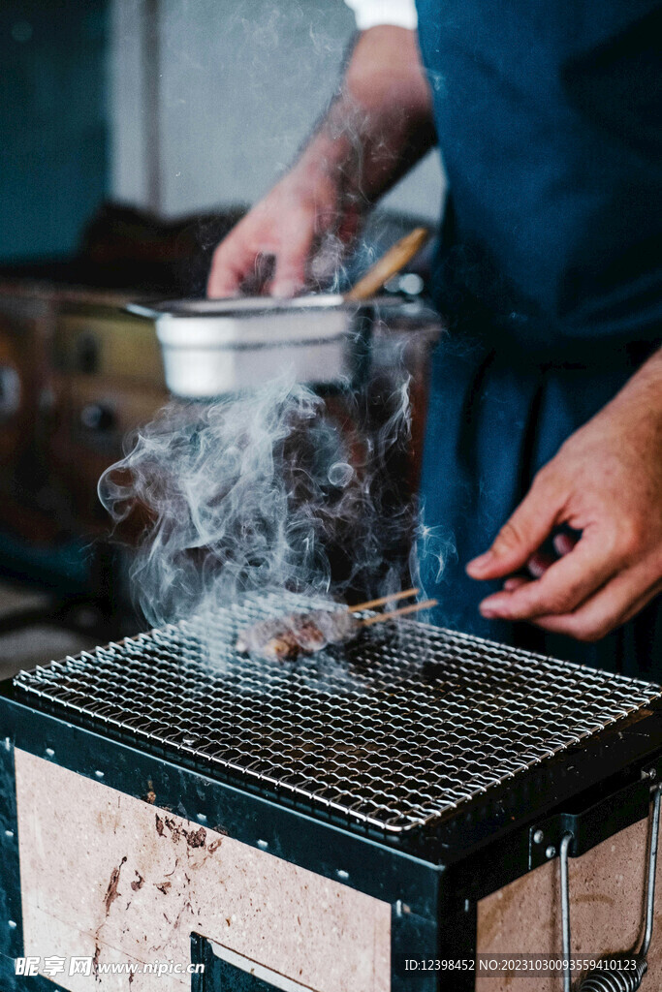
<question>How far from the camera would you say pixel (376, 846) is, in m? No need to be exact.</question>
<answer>0.86m</answer>
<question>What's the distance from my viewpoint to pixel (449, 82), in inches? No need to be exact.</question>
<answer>47in</answer>
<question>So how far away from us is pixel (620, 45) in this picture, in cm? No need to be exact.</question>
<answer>114cm</answer>
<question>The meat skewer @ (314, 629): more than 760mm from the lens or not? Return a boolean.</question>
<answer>true</answer>
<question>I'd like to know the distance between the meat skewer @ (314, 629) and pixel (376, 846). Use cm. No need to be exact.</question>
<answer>24cm</answer>
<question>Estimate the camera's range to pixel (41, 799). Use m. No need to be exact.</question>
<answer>1.00m</answer>
